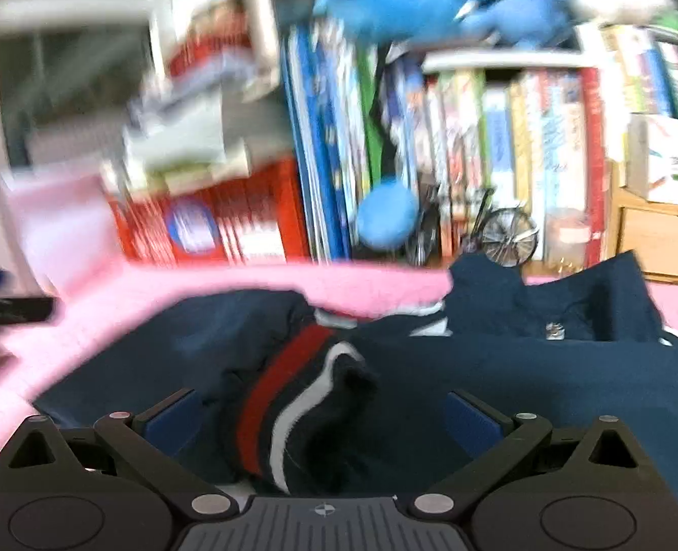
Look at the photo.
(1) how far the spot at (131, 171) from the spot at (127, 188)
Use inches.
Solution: 1.3 in
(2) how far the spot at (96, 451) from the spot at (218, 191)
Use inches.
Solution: 18.7 in
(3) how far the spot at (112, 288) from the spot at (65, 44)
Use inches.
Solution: 19.7 in
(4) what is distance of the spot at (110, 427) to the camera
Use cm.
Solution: 7.3 cm
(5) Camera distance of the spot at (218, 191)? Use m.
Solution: 0.502 m
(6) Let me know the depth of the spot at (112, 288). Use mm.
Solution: 524 mm
